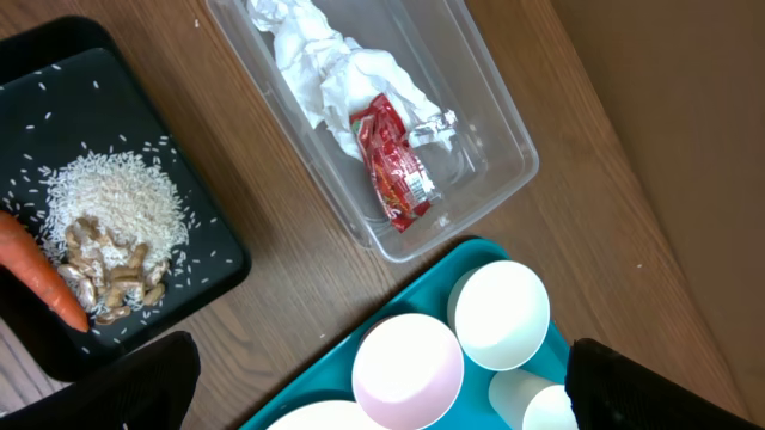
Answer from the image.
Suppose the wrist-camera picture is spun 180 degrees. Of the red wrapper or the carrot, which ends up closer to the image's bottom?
the red wrapper
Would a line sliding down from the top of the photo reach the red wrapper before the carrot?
yes
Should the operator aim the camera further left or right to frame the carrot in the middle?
left
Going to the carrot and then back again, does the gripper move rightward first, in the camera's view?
no
